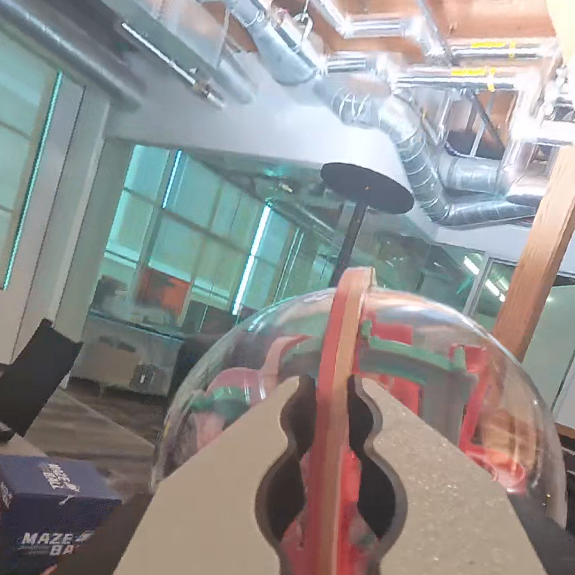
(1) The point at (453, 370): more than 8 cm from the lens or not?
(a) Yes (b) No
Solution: a
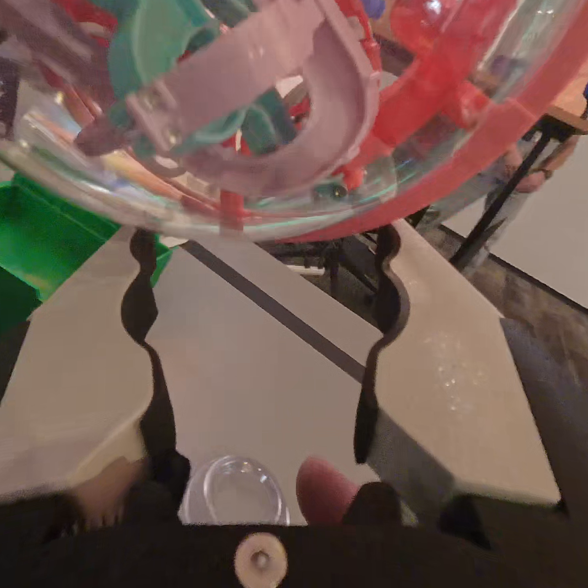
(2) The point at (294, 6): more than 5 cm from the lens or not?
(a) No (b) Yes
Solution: b
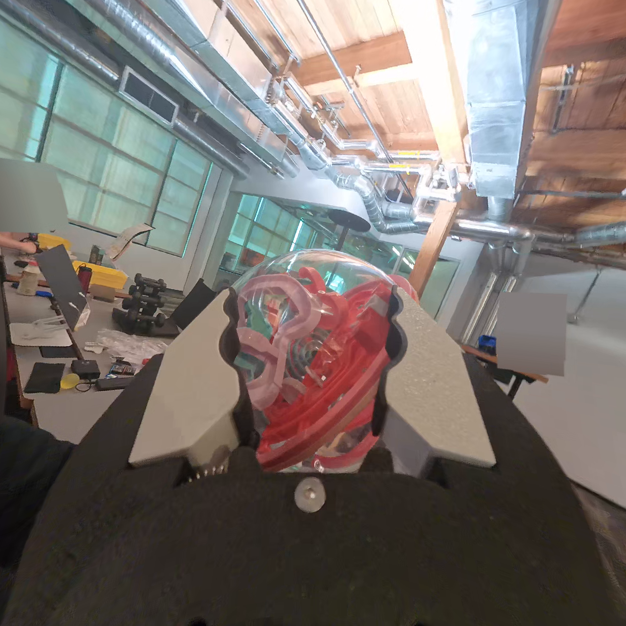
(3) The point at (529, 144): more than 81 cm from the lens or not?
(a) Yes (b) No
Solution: a
